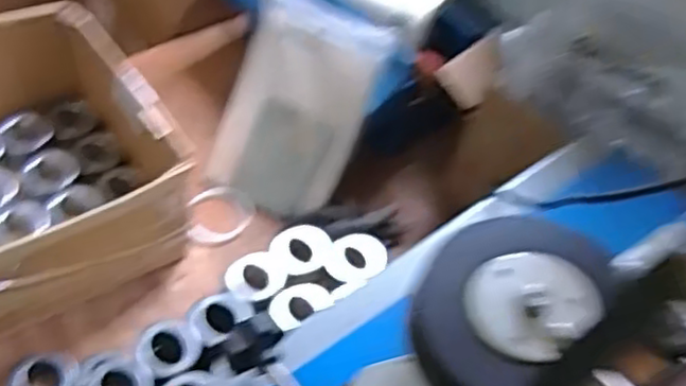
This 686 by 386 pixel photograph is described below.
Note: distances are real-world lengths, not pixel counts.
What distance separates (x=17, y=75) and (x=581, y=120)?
2.290 feet

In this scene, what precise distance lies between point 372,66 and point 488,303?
0.540m

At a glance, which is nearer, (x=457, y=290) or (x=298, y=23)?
(x=457, y=290)

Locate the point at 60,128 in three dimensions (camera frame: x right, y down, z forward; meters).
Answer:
(-0.392, -0.089, 1.000)

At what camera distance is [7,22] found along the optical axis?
35.21 inches

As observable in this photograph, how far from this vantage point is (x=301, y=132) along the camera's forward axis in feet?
3.284

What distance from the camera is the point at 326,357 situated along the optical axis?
0.666m

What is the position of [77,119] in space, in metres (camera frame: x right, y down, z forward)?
(-0.371, -0.102, 1.011)

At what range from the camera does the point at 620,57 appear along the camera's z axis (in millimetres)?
880

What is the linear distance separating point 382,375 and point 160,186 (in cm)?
37.8

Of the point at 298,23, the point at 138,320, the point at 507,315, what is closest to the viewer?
the point at 507,315

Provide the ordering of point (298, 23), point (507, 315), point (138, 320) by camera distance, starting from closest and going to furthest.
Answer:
point (507, 315) → point (138, 320) → point (298, 23)

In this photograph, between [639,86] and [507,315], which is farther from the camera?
[639,86]

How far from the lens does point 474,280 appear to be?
0.459 m

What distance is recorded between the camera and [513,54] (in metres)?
0.934

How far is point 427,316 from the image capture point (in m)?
0.458

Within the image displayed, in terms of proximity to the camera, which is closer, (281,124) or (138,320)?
(138,320)

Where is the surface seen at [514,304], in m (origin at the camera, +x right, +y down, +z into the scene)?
(0.100, 0.067, 0.443)

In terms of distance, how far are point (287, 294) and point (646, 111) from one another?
1.492 feet

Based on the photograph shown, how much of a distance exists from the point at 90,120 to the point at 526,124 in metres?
0.577

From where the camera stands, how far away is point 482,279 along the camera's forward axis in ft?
1.509

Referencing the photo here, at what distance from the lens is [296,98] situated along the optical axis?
100.1 cm

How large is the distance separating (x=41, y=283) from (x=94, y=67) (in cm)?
30.9
